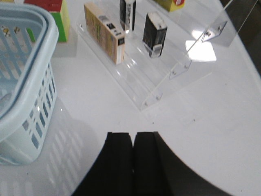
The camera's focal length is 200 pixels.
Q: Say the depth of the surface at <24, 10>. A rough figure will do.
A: 30 centimeters
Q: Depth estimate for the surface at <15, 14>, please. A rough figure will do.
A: 31 centimeters
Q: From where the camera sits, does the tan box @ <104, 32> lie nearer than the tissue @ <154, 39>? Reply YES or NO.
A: NO
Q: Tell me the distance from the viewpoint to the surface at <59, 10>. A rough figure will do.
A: 46 centimeters
